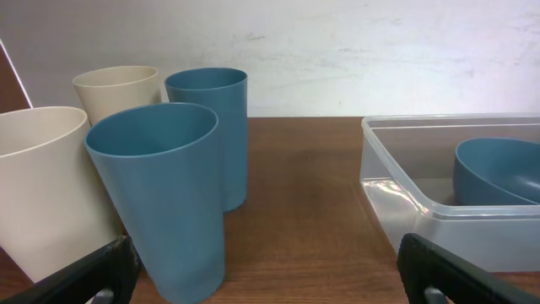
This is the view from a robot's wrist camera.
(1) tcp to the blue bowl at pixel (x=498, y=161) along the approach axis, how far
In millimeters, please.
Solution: 258 millimeters
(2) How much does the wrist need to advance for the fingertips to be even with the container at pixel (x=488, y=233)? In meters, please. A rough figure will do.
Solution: 0.11 meters
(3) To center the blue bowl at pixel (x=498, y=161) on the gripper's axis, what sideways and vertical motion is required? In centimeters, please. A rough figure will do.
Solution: right 31 centimeters / down 10 centimeters
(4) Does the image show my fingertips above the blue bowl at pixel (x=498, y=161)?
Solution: no
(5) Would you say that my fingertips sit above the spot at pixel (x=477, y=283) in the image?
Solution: yes
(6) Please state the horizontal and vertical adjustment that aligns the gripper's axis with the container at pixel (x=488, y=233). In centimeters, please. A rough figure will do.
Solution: right 19 centimeters / down 9 centimeters
